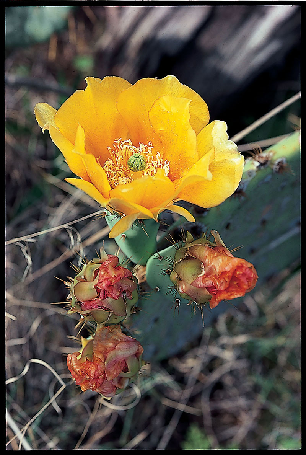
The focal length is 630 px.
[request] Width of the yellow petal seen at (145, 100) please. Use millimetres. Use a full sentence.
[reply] The breadth of the yellow petal seen at (145, 100) is about 35 mm.
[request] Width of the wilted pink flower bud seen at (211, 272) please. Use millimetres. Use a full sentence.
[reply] The breadth of the wilted pink flower bud seen at (211, 272) is about 27 mm.
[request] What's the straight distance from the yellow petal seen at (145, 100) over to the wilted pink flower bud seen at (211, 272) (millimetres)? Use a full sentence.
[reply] From the yellow petal seen at (145, 100) to the wilted pink flower bud seen at (211, 272) it is 80 mm.
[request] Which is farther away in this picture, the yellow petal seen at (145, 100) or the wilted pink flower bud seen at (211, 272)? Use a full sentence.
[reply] Ranking the yellow petal seen at (145, 100) and the wilted pink flower bud seen at (211, 272) by depth, the farther comes out as the yellow petal.
